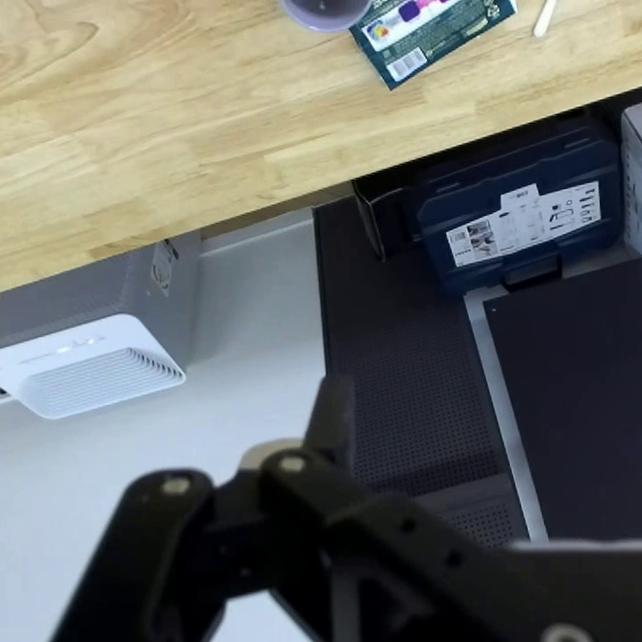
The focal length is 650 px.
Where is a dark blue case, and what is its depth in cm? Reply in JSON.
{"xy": [563, 154], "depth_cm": 113.1}
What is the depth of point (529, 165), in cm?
113.7
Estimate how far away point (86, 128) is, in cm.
73.9
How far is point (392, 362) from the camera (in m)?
1.337
